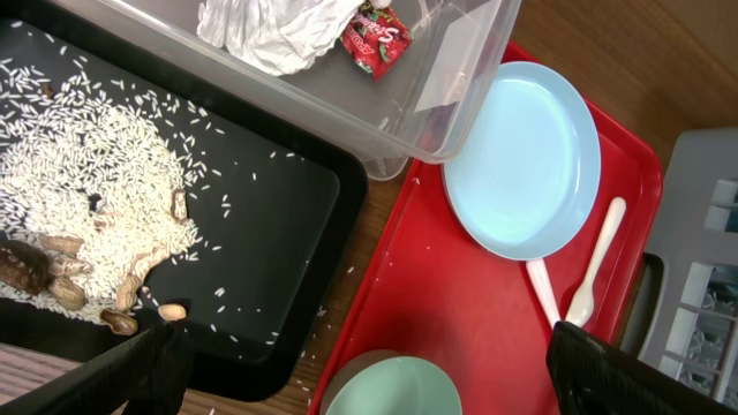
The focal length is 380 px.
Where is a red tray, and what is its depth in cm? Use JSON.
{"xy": [446, 309], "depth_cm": 34.7}
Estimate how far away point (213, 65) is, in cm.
19.6
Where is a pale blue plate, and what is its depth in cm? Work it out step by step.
Position in the image: (521, 176)
Edge pixels: (484, 247), (573, 88)
Size in the image = sqrt((573 - 484)**2 + (247 - 88)**2) = 182 px
Real size ~ 18.2 cm
Depth = focal length * real size / size in the image = 380 * 18.2 / 182 = 38.0 cm
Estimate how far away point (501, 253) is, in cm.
34.5
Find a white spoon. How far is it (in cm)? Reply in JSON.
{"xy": [582, 303], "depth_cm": 39.5}
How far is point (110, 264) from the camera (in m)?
0.252
